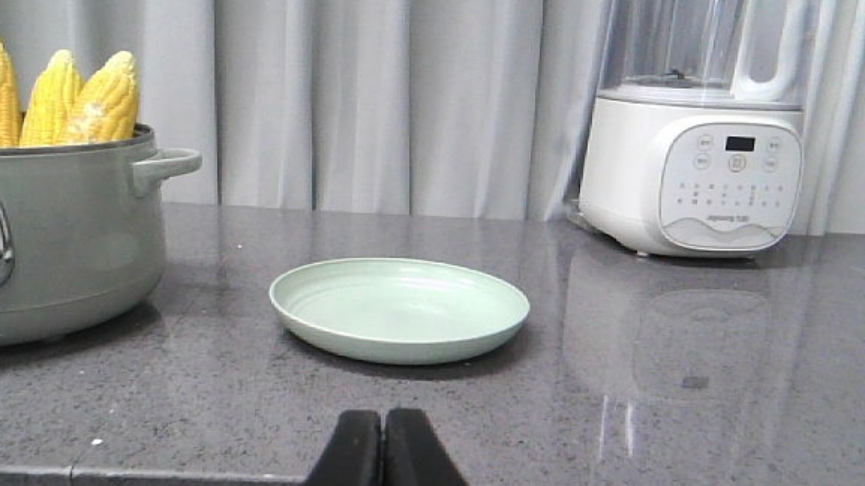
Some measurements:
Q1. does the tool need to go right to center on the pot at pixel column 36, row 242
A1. no

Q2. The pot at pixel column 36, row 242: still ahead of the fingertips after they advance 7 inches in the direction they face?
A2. yes

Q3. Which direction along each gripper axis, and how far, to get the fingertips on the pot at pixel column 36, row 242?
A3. left: 8.4 inches, then down: 2.9 inches, then forward: 13.3 inches

